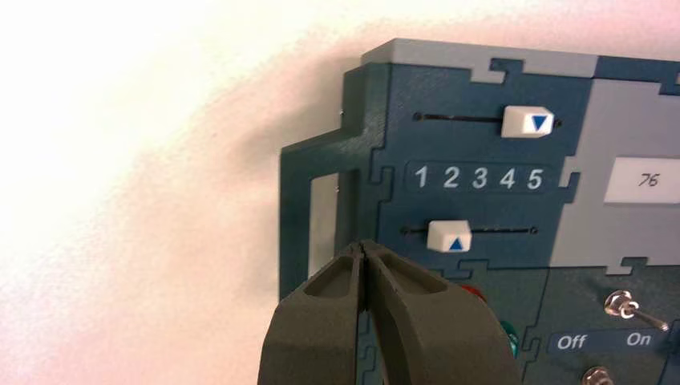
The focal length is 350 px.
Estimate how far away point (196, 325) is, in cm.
27.1
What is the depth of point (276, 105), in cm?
23.2
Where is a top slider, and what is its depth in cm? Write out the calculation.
Location: (526, 122)
Edges: (528, 106), (528, 138)
Span in pixels = 138 − 106 = 32 px
True span ≈ 1.4 cm
Distance from the camera = focal length × true span ÷ span in pixels = 350 × 1.4 ÷ 32 = 15.3 cm
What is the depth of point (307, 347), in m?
0.070
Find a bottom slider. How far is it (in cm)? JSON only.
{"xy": [449, 237], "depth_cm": 16.2}
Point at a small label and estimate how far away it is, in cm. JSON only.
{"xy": [646, 180], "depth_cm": 18.5}
